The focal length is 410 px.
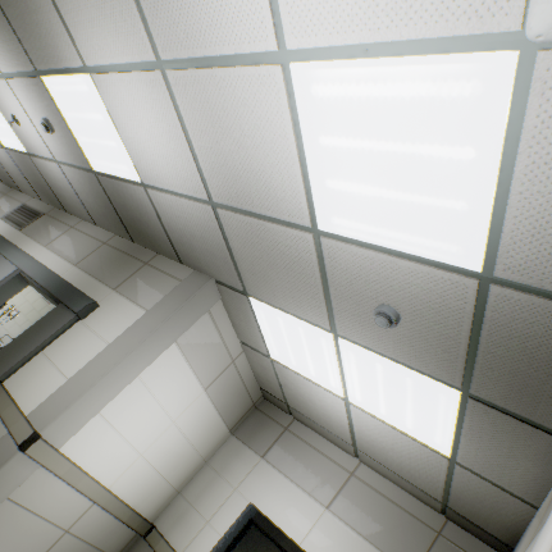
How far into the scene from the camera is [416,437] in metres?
3.51

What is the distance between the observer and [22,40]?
362 cm

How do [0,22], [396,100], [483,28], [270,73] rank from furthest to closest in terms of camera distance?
[0,22]
[270,73]
[396,100]
[483,28]

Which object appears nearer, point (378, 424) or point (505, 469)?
point (505, 469)

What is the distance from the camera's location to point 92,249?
527 centimetres

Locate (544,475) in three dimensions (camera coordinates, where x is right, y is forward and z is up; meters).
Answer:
(1.71, 2.73, -1.30)

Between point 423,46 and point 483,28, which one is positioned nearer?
point 483,28

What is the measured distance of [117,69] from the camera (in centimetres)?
300

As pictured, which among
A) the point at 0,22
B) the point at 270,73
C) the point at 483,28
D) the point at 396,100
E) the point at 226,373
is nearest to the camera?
the point at 483,28

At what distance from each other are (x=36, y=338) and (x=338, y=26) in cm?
388

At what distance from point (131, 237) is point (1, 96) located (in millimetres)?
2253

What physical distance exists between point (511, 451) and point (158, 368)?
300cm

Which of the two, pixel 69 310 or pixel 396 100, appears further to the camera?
pixel 69 310

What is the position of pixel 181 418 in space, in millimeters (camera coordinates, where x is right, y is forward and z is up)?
(-1099, 4462, -1643)

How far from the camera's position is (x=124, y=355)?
3.60m

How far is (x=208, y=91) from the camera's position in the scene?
2.52 metres

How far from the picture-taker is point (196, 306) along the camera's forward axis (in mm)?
4116

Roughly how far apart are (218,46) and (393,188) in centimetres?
117

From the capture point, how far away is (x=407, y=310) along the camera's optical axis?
2.59 metres

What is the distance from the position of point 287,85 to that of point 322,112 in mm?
229

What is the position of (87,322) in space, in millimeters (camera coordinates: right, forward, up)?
(-2017, 4136, -498)

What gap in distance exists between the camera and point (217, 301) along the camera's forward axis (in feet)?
14.2

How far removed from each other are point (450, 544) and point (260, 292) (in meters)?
3.12
